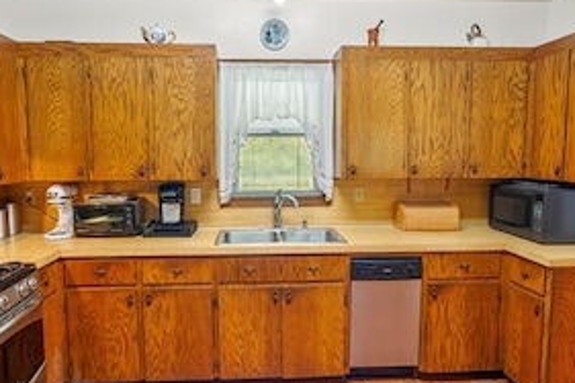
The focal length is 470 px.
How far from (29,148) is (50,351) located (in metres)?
1.33

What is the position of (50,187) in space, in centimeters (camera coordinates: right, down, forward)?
(-170, -3, 331)

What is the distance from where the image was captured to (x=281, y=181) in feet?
12.2

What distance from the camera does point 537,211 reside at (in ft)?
10.0

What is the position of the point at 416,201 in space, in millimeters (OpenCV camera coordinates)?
(974, 78, 3619)

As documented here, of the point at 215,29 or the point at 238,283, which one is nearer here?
the point at 238,283

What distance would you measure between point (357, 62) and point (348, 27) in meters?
0.44

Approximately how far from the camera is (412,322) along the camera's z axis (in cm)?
308

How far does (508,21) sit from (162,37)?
260 cm

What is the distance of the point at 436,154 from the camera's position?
3.37m

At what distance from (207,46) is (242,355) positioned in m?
2.04

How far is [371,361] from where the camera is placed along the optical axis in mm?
3096

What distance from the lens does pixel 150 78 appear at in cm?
313

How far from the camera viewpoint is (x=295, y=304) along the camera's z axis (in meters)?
2.98

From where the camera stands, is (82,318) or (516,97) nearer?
(82,318)

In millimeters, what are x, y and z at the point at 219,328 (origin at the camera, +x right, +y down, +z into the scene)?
(-434, 866, 2957)

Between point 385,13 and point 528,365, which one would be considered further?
point 385,13

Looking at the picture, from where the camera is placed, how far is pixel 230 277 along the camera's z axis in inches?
116

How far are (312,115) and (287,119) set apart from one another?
19 cm

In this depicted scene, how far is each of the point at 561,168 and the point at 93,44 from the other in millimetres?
3151

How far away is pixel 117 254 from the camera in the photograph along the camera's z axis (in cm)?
285
